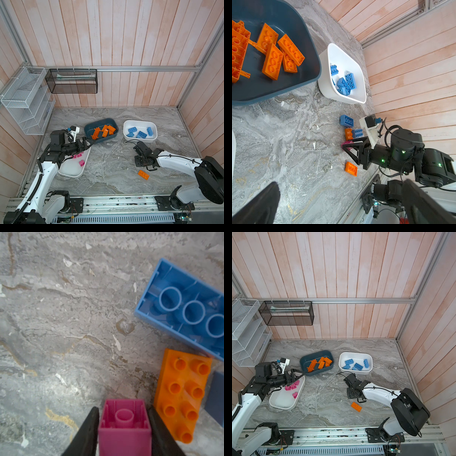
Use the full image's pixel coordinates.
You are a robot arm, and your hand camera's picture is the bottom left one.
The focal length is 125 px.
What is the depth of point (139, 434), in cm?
7.2
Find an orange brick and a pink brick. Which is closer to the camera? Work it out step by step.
Orange brick: at (182, 395), depth ~ 9.3 cm
Pink brick: at (124, 432), depth ~ 7.2 cm
Depths: 7.2 < 9.3
Closer: pink brick
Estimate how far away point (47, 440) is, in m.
0.110
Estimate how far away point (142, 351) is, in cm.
10.0
